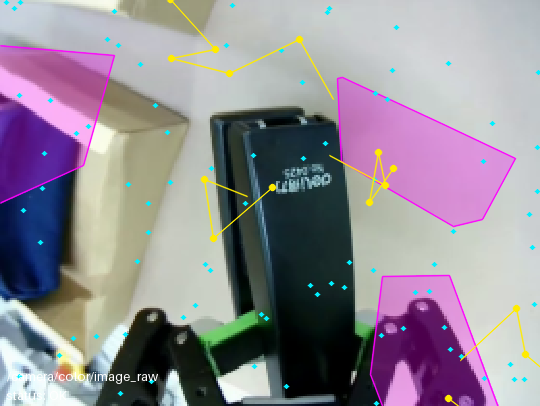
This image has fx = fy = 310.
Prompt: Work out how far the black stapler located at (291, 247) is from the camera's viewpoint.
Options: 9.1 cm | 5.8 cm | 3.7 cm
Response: 9.1 cm

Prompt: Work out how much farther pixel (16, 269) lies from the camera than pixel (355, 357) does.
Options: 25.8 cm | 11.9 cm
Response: 11.9 cm

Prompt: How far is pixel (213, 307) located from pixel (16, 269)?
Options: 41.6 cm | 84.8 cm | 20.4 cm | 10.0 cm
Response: 20.4 cm

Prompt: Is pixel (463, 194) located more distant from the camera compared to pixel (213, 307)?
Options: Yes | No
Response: No

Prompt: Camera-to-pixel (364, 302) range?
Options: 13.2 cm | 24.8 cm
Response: 24.8 cm

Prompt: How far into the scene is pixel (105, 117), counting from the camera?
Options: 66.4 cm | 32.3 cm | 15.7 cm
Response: 15.7 cm

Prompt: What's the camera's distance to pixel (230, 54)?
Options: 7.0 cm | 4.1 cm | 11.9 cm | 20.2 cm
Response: 20.2 cm

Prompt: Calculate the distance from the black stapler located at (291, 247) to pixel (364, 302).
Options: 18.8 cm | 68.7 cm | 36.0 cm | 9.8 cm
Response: 18.8 cm

